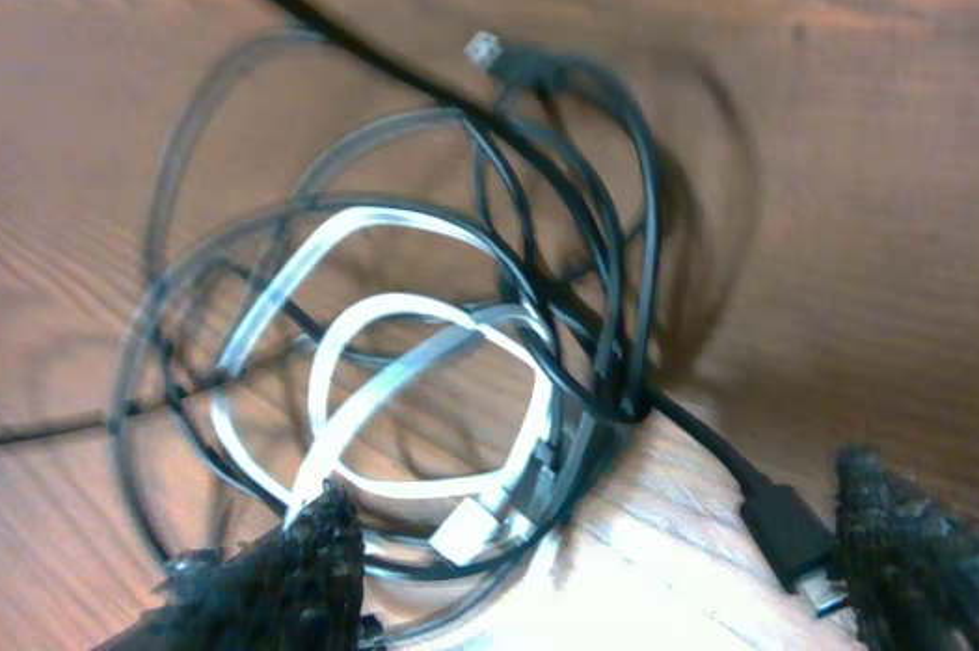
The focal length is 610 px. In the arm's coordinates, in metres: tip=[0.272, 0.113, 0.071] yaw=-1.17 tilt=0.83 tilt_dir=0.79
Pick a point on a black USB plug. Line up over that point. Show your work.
Black USB plug: pixel (795, 542)
Going straight down, the gripper lands at: (696, 525)
Error right in the image ≈ 0.030 m
Error up in the image ≈ -0.002 m
Image right, in the arm's axes = (cos(yaw), sin(yaw)) = (cos(-1.17), sin(-1.17)) = (0.390, -0.921)
Image up, in the arm's axes = (-sin(yaw), cos(yaw)) = (0.921, 0.390)
Move = error right × image right + error up × image up = 0.030 × (0.390, -0.921) + (-0.002) × (0.921, 0.390) = (0.010, -0.028) m
Target = tip + move = (0.272, 0.113) + (0.010, -0.028) = (0.282, 0.085) m
Distance to move = √(0.010² + (-0.028)²) = 0.030 m
Lined up already (within 0.02 m)? 0.030 ≥ 0.02, so no
